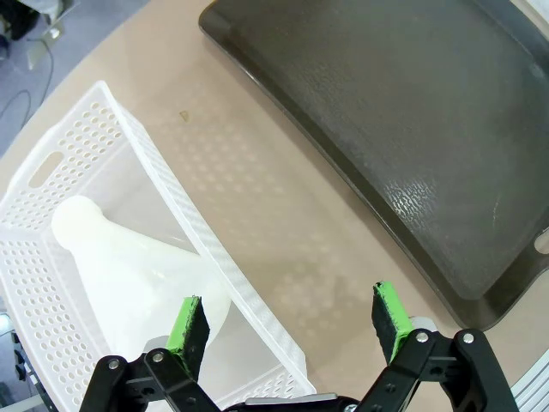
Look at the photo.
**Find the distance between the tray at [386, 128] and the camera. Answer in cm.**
approximately 24.5 centimetres

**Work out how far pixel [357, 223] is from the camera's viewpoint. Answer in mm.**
approximately 244 millimetres

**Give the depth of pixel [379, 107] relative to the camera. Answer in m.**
approximately 0.248 metres

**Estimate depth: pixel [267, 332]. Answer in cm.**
approximately 17.7 centimetres

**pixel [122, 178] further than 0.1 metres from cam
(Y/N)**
Y

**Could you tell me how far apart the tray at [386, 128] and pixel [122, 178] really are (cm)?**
approximately 25.0 centimetres

